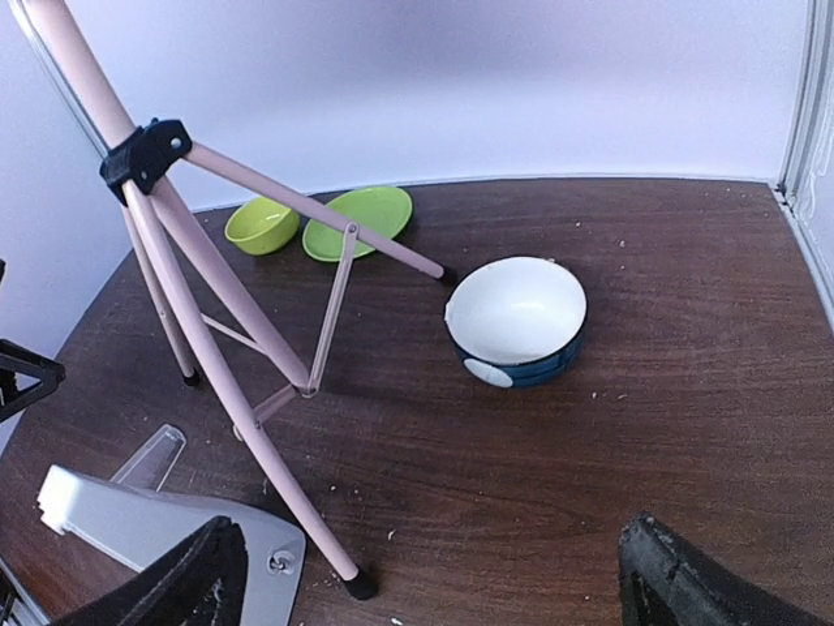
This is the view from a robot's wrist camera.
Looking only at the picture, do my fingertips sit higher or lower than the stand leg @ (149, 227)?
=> Lower
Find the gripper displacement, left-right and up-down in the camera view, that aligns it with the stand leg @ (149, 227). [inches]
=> Left by 5.7 in / up by 1.8 in
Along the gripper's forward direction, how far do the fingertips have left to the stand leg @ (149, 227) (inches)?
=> 5.4 in
